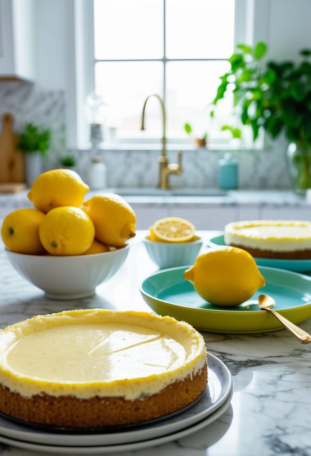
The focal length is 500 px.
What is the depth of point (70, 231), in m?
0.923
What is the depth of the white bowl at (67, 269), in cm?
96.3
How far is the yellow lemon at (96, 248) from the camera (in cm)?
98.7
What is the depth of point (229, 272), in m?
0.868
